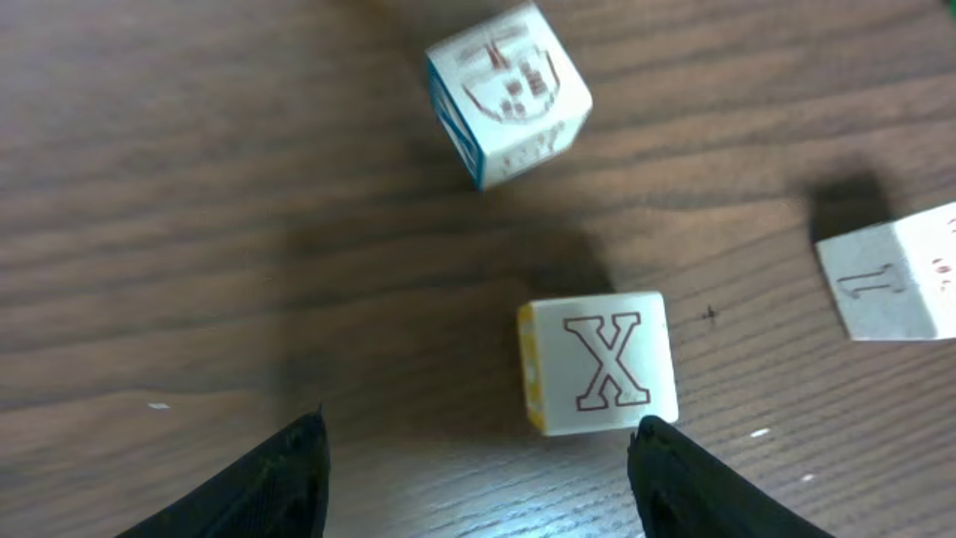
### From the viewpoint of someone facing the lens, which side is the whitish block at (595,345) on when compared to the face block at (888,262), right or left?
right

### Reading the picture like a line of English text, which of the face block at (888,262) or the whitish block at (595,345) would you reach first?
the whitish block

